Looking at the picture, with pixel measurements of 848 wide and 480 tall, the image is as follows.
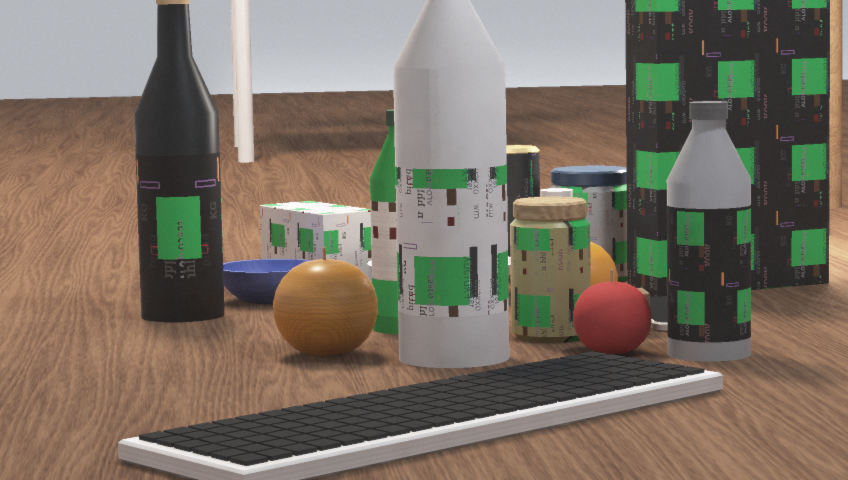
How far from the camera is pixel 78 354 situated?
1742mm

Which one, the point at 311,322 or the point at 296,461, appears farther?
the point at 311,322

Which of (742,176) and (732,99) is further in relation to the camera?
(732,99)

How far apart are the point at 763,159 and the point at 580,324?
428 mm

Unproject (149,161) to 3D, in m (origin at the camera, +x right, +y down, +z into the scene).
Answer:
(-0.245, -0.070, 1.894)

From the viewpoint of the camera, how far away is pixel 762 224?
6.680 feet

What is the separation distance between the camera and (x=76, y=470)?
1313 millimetres

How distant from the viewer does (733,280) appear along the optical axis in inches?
64.97

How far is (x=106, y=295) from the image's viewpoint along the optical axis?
2.08 metres

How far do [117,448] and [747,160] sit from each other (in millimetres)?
849

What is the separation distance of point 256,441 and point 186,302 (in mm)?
609

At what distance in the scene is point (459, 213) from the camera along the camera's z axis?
5.356 feet

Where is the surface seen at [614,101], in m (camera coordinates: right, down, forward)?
(0.496, -0.360, 5.513)

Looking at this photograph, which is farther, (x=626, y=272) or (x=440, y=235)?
(x=626, y=272)

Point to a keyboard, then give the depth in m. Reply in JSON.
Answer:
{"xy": [415, 419], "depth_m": 1.368}

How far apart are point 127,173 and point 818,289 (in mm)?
1741

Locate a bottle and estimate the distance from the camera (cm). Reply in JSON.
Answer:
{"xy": [709, 243], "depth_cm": 164.3}

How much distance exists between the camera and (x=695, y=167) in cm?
164.6

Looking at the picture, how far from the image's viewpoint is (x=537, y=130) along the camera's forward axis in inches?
174.26
